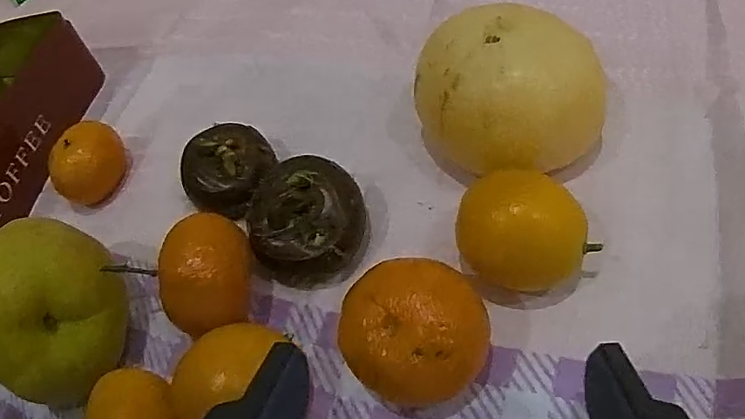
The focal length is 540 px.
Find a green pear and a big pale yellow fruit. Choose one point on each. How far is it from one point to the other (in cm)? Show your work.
Green pear: pixel (49, 321), depth ≈ 12.8 cm
Big pale yellow fruit: pixel (509, 85), depth ≈ 15.8 cm
Gap across the image ≈ 15.6 cm
Depth gap = 15.8 - 12.8 = 3.0 cm
Distance = sqrt(gap across the image^2 + depth gap^2) = sqrt(15.6^2 + 3.0^2) = 15.9 cm
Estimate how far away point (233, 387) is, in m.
0.119
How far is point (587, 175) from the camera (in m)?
0.188
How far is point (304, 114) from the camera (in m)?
0.218
